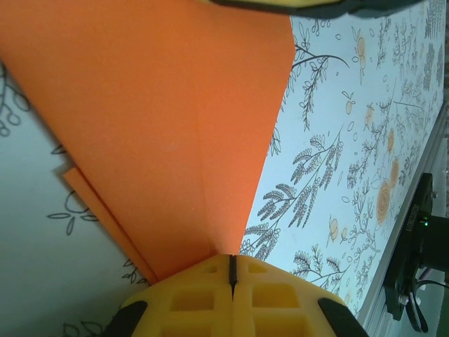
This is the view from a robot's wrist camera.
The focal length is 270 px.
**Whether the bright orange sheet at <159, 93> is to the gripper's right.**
no

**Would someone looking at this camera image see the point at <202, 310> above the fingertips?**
no

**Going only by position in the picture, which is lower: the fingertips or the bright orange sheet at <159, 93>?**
the fingertips

